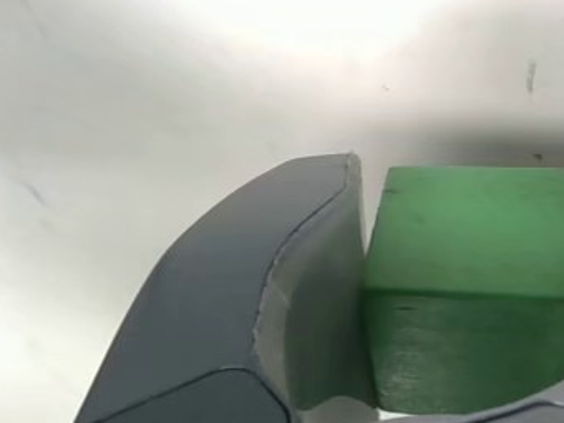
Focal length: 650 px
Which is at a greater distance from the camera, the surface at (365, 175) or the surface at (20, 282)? surface at (20, 282)
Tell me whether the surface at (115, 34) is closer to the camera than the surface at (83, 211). Yep
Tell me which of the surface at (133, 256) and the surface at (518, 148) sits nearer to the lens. surface at (518, 148)
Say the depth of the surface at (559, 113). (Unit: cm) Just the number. 22.4
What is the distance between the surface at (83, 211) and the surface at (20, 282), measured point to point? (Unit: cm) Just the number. 7.0
